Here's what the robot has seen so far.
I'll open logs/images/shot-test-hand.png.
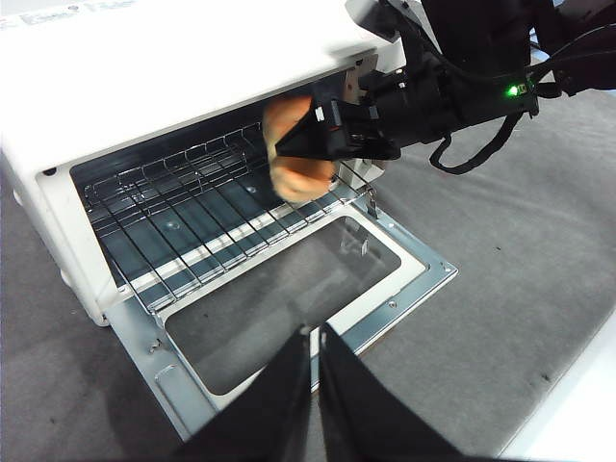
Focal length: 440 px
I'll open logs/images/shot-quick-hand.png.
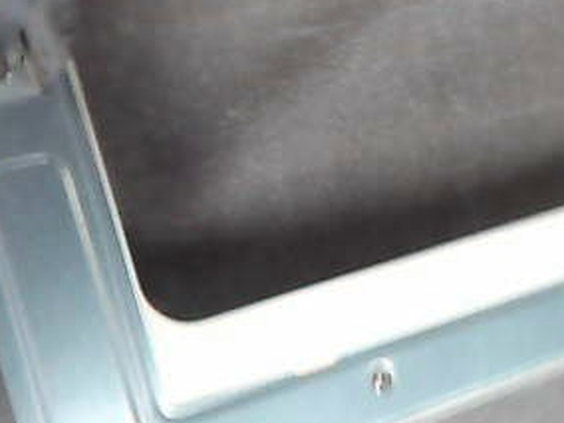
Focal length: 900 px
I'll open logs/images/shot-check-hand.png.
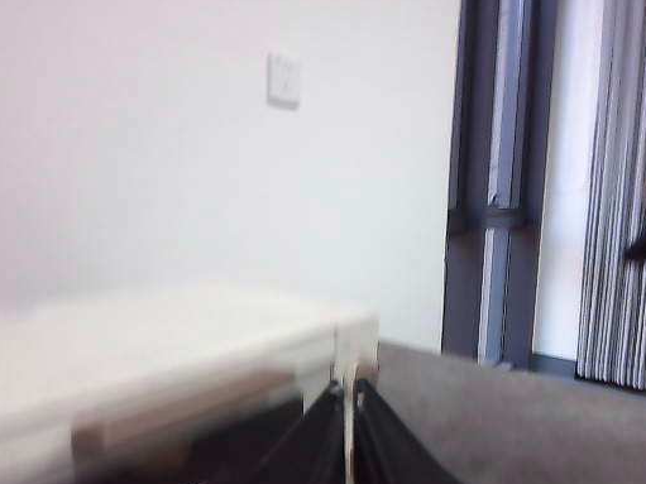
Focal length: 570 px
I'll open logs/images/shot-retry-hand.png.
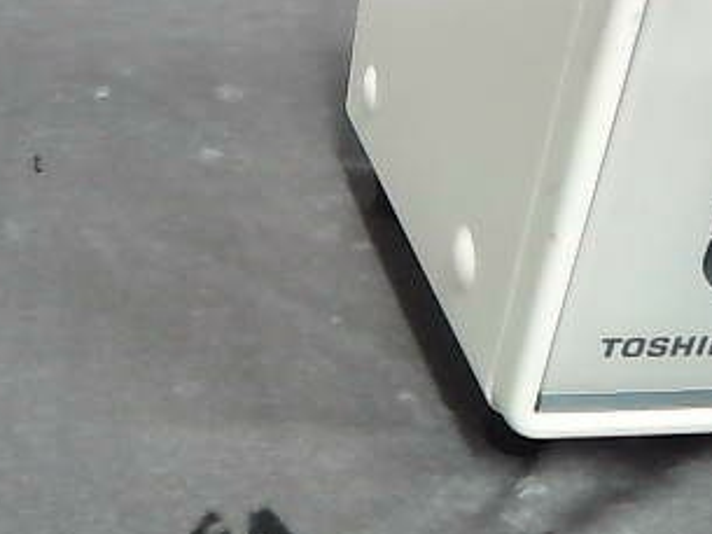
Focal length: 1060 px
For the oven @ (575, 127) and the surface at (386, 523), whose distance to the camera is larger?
the surface at (386, 523)
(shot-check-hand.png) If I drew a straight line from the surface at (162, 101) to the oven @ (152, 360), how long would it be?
66.0 cm
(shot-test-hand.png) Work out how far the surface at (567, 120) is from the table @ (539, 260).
34.2 cm
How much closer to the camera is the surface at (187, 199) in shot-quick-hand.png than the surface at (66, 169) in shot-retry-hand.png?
18.5 cm
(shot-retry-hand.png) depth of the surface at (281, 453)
30.6 cm
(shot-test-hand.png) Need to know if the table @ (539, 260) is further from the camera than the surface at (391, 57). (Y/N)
Y
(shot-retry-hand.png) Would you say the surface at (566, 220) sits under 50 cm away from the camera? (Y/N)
Y
